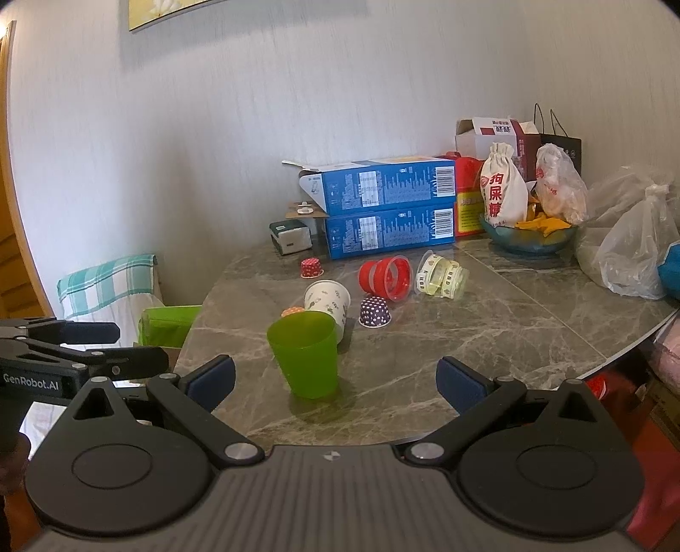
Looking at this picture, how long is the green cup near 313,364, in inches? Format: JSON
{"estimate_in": 3.9}
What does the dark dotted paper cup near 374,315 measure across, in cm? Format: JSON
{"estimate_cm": 4.4}
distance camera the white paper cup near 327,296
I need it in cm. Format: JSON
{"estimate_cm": 44.5}
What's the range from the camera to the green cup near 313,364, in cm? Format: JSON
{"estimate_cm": 31.9}
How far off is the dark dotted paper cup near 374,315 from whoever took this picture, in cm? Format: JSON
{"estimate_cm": 46.4}
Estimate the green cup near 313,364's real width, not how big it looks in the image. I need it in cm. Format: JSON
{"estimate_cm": 6.5}
